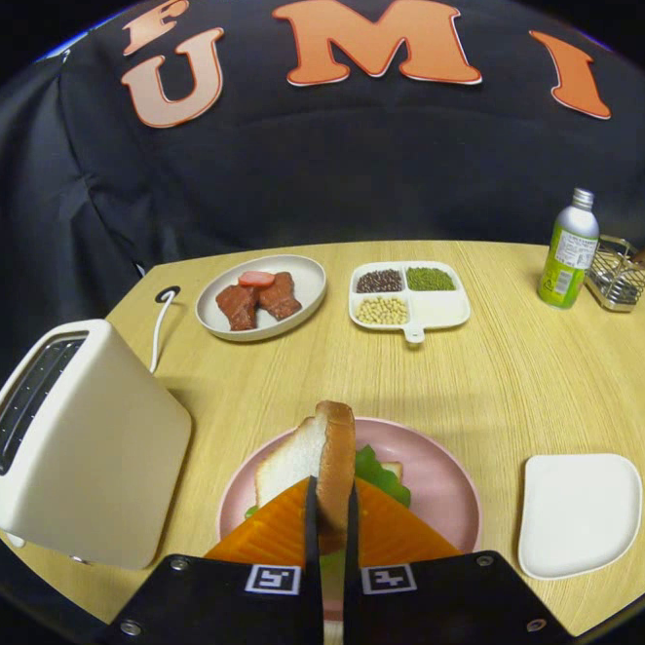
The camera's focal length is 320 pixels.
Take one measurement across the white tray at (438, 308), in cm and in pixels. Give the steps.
True size ≈ 16.3 cm
Opposite edges: (349, 302), (469, 302)
Apparent size = 469 - 349 = 120 px
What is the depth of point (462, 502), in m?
0.21
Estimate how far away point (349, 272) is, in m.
0.51
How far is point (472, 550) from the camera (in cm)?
17.1
